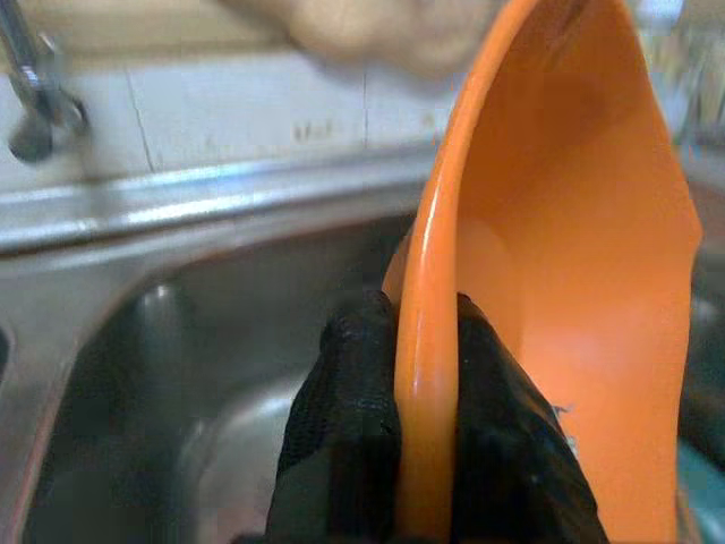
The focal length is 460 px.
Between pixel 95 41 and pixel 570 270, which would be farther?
pixel 95 41

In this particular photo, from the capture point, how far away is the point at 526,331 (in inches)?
7.12

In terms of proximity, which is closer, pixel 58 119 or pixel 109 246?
pixel 58 119

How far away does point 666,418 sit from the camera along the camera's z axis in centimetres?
18.5

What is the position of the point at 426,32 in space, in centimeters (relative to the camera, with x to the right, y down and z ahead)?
(4.9, -19.7, 37.3)

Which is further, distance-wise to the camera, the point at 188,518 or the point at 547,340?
the point at 188,518

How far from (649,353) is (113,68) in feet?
1.234

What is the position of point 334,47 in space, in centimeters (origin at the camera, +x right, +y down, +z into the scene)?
(-2.5, -17.7, 35.6)

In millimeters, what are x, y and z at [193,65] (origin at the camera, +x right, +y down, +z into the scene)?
(-131, -157, 343)

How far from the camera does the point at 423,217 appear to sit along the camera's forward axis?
0.228 feet

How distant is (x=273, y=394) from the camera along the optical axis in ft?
1.209

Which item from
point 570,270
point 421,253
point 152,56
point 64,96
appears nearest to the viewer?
point 421,253

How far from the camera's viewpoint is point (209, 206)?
35.1 cm

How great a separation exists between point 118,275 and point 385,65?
26.6 centimetres

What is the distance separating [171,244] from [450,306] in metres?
0.295

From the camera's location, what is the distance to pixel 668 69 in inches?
13.93

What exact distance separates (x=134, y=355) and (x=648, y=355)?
0.270 m

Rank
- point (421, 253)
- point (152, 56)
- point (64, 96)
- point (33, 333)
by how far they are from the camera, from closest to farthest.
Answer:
point (421, 253) < point (33, 333) < point (64, 96) < point (152, 56)

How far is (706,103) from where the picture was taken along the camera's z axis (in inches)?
17.19

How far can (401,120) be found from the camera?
41.8cm

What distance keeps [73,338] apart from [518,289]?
0.736ft

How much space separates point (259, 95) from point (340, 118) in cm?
7.1

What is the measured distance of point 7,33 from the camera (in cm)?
26.5
